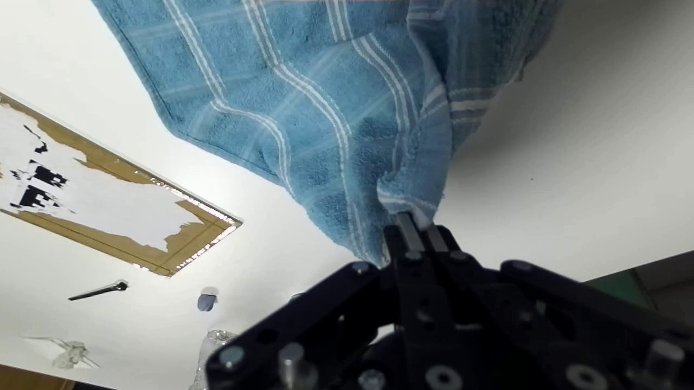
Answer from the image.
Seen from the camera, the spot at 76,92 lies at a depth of 0.332 metres.
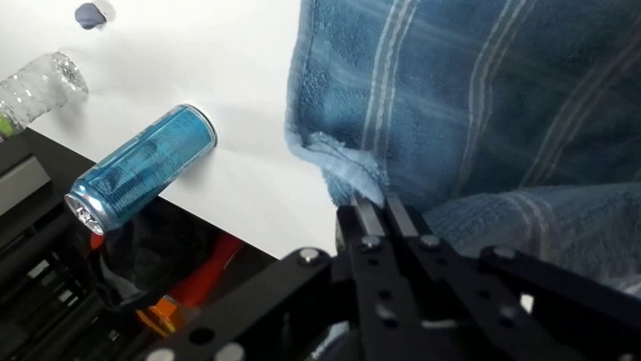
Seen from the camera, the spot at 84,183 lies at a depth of 0.406 metres.
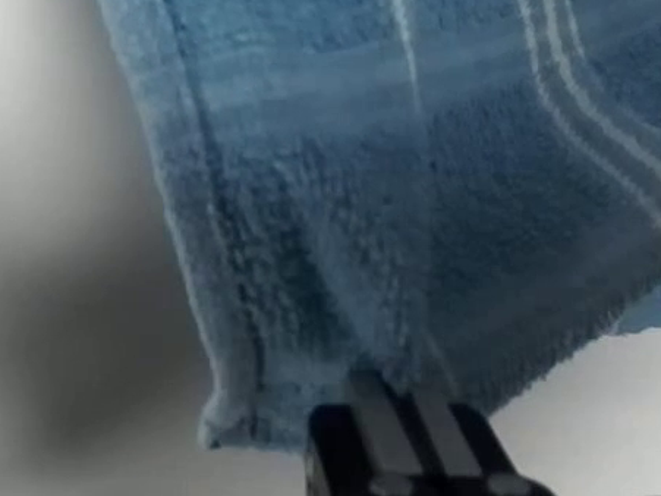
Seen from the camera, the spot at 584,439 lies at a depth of 0.366 metres.
